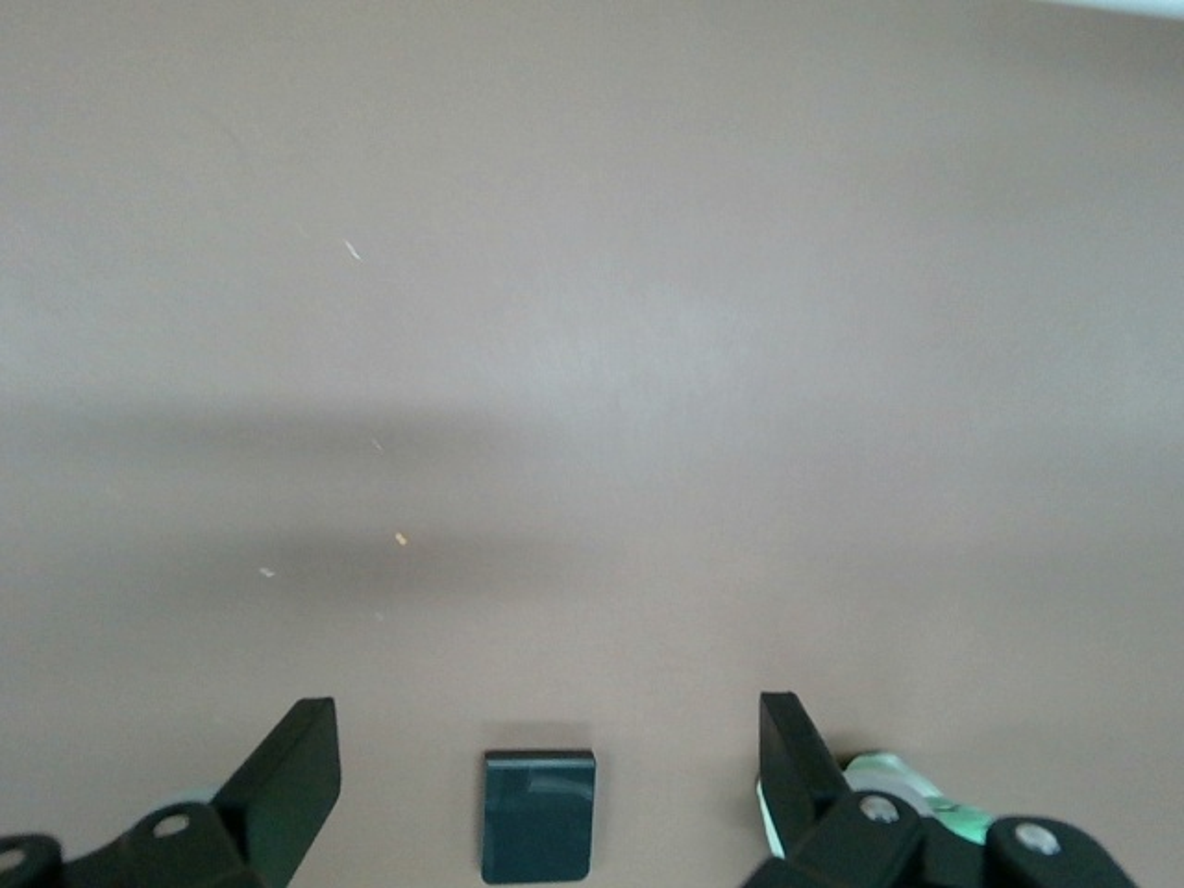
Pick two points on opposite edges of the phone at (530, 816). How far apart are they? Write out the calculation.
True size ≈ 6.9 cm
Endpoints: (483, 816), (592, 816)
Apparent size = 592 - 483 = 109 px
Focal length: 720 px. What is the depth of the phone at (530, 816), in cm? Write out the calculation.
Depth = focal length · true size / apparent size = 720 · 6.9 / 109 = 45.6 cm
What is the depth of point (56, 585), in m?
0.415
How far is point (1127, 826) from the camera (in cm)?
52.4
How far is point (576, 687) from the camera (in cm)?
46.2
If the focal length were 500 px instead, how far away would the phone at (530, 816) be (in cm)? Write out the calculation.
Depth = focal length · true size / apparent size = 500 · 6.9 / 109 = 31.7 cm
